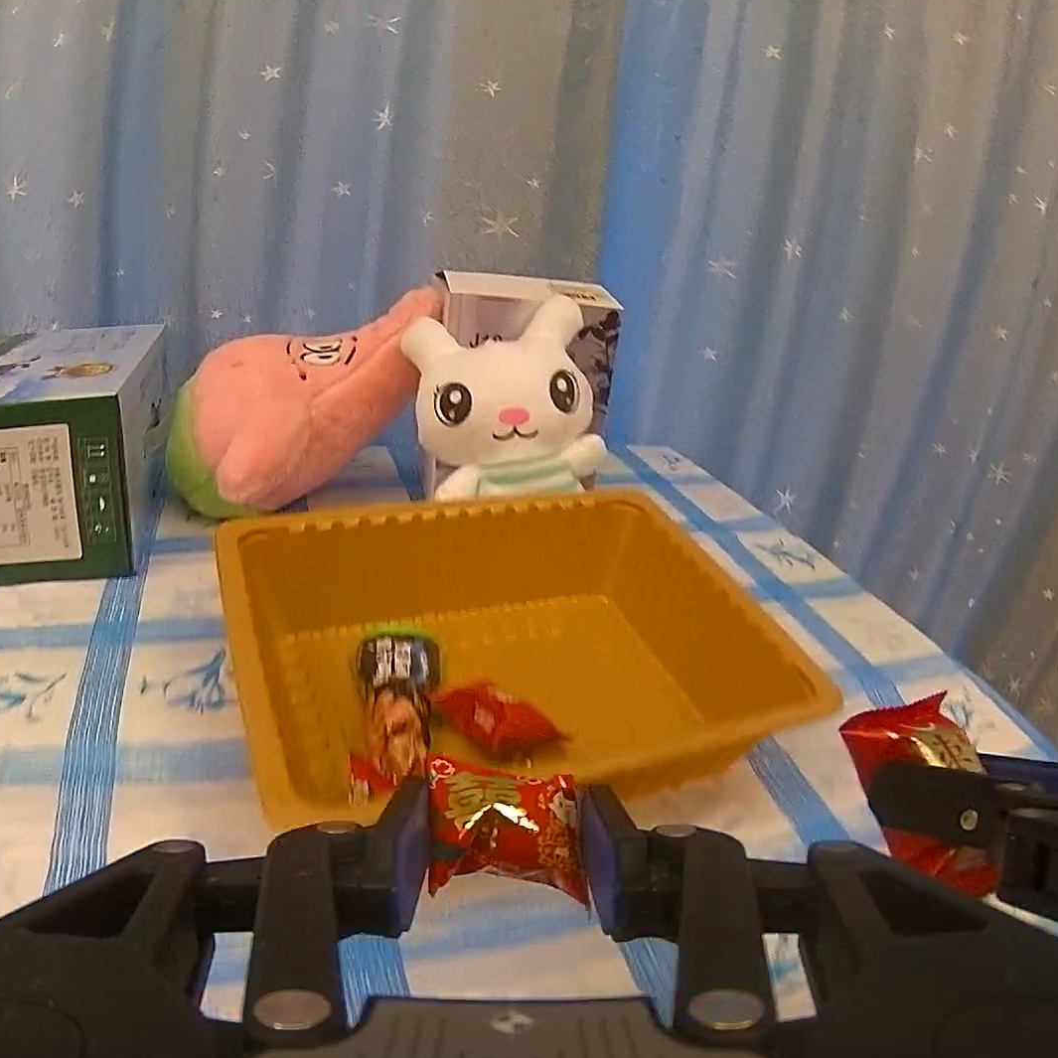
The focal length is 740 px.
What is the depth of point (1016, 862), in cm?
12.0
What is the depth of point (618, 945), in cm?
28.4
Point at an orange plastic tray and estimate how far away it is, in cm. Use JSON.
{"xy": [728, 606], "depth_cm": 40.2}
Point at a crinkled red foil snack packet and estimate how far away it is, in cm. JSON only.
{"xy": [504, 830], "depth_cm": 14.0}
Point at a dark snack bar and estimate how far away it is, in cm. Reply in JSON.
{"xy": [392, 700], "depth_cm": 35.0}
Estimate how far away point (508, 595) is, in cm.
46.6
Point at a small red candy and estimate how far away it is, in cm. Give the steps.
Location: (494, 717)
Endpoints: (453, 689), (538, 751)
Span in pixels = sqrt((538 - 453)^2 + (751 - 689)^2) = 105 px
Real span: about 5.1 cm
Depth = focal length * real span / span in pixels = 740 * 5.1 / 105 = 35.9 cm
